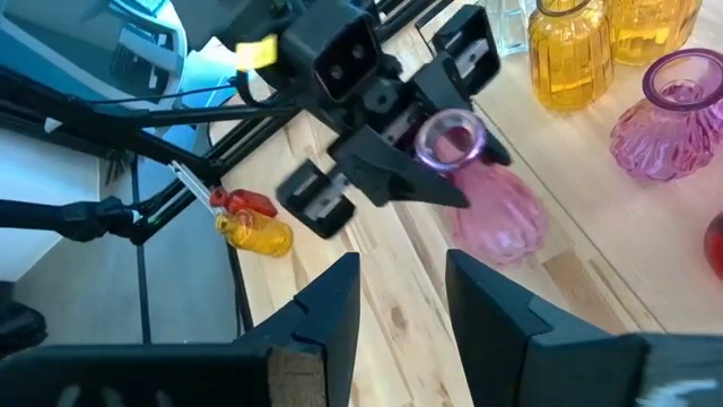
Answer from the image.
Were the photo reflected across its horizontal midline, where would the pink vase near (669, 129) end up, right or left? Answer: right
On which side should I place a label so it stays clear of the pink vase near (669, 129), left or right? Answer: left
